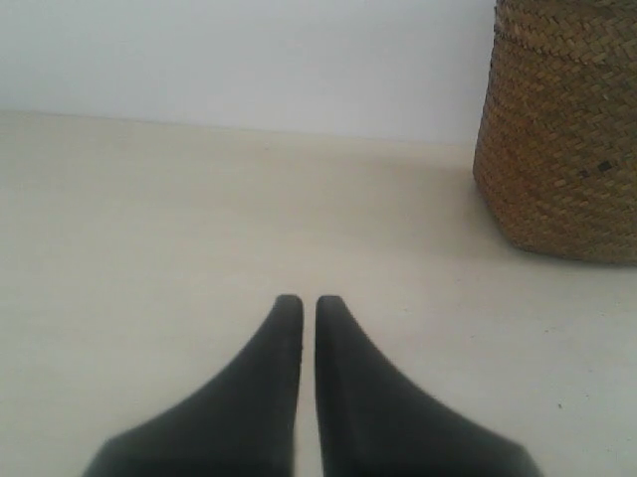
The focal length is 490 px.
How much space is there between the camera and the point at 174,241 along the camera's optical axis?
18.07 inches

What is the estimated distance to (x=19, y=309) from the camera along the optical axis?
37.6 cm

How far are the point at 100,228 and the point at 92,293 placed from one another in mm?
95

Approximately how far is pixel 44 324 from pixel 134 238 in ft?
0.383

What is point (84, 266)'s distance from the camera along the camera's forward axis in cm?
42.1

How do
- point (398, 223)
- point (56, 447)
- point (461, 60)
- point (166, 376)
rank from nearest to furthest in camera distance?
point (56, 447)
point (166, 376)
point (398, 223)
point (461, 60)

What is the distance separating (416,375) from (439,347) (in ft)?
0.113

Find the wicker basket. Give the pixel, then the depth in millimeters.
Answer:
[562,138], 402 millimeters

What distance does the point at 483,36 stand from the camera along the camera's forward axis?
1.959ft

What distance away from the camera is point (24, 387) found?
31.8cm

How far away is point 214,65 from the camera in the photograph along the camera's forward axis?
640mm

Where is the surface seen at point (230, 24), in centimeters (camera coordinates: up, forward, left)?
(23.8, 61.0, 10.7)

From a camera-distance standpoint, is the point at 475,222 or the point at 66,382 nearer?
the point at 66,382

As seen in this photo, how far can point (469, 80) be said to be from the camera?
629mm

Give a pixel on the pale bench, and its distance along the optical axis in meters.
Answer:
[150,219], 0.489 meters

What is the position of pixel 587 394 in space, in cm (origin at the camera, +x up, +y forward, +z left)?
(-12.1, 33.6, -18.4)

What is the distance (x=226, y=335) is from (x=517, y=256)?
0.281 m

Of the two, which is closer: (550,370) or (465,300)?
(550,370)

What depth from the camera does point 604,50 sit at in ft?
1.161
